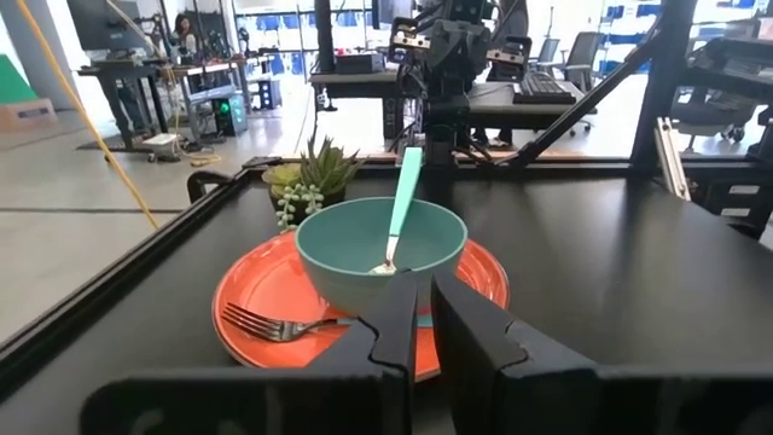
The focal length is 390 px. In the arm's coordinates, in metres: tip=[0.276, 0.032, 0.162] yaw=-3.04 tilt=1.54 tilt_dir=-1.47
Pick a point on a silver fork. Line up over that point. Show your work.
Silver fork: pixel (272, 325)
Where the gripper would land: below the picture
Error right in the picture: about -0.114 m
Error up in the picture: about 0.175 m
Picture right, in the arm's axes = (cos(yaw), sin(yaw)) = (cos(-3.04), sin(-3.04)) = (-0.995, -0.101)
Picture up, in the arm's axes = (-sin(yaw), cos(yaw)) = (0.101, -0.995)
Move = error right * picture right + error up * picture up = -0.114 * (-0.995, -0.101) + 0.175 * (0.101, -0.995) = (0.131, -0.163) m
Goal = tip + move = (0.276, 0.032) + (0.131, -0.163) = (0.407, -0.131) m
Distance to move = sqrt(0.131^2 + (-0.163)^2) = 0.209 m
Lined up to begin with (within 0.02 m)? 0.209 >= 0.02, so no
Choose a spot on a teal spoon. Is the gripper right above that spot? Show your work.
Teal spoon: pixel (402, 207)
Where the gripper would land: below the picture
Error right in the picture: about -0.001 m
Error up in the picture: about 0.279 m
Picture right, in the arm's axes = (cos(yaw), sin(yaw)) = (cos(-3.04), sin(-3.04)) = (-0.995, -0.101)
Picture up, in the arm's axes = (-sin(yaw), cos(yaw)) = (0.101, -0.995)
Move = error right * picture right + error up * picture up = -0.001 * (-0.995, -0.101) + 0.279 * (0.101, -0.995) = (0.029, -0.278) m
Goal = tip + move = (0.276, 0.032) + (0.029, -0.278) = (0.305, -0.246) m
Distance to move = sqrt(0.029^2 + (-0.278)^2) = 0.280 m
Lined up (within 0.02 m)? 0.280 >= 0.02, so no
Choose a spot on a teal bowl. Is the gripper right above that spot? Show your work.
Teal bowl: pixel (381, 251)
Where the gripper would land: below the picture
Error right in the picture: about -0.025 m
Error up in the picture: about 0.278 m
Picture right, in the arm's axes = (cos(yaw), sin(yaw)) = (cos(-3.04), sin(-3.04)) = (-0.995, -0.101)
Picture up, in the arm's axes = (-sin(yaw), cos(yaw)) = (0.101, -0.995)
Move = error right * picture right + error up * picture up = -0.025 * (-0.995, -0.101) + 0.278 * (0.101, -0.995) = (0.053, -0.274) m
Goal = tip + move = (0.276, 0.032) + (0.053, -0.274) = (0.329, -0.242) m
Distance to move = sqrt(0.053^2 + (-0.274)^2) = 0.279 m
Lined up (within 0.02 m)? 0.279 >= 0.02, so no
